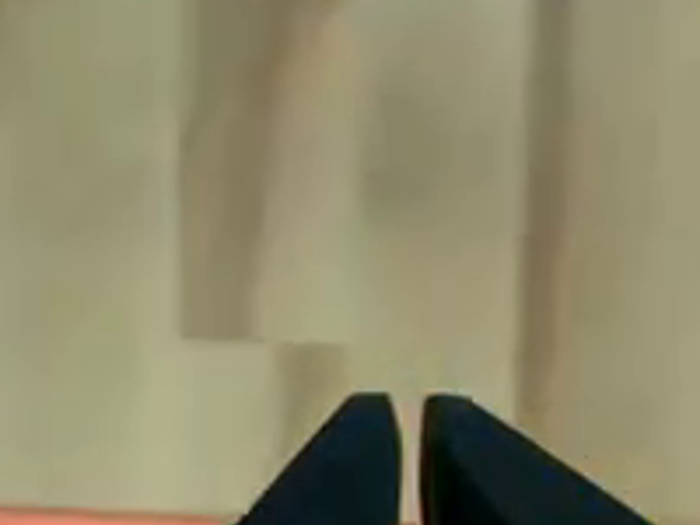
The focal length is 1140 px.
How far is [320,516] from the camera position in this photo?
7.7 cm

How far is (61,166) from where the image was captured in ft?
0.977

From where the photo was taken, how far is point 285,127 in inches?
11.46

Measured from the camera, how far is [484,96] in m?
0.285

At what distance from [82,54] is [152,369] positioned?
85 mm

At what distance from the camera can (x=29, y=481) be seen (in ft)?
1.014

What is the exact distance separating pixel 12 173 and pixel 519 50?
136 mm

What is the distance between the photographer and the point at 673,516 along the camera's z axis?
11.58 inches

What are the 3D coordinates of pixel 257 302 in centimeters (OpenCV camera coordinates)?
(-2.5, 1.1, 29.7)

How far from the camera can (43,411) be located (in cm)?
30.6

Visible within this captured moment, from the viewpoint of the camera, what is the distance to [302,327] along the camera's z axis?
0.974 feet

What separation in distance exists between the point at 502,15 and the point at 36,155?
12.6cm

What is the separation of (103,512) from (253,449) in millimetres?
46

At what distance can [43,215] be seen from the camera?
0.984ft

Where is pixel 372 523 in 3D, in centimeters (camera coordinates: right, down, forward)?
(0.1, 1.8, 7.7)

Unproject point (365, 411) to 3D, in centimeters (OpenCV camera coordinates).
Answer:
(0.1, 1.3, 9.8)

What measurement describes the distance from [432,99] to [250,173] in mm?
50

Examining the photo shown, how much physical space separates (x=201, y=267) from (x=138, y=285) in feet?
0.059
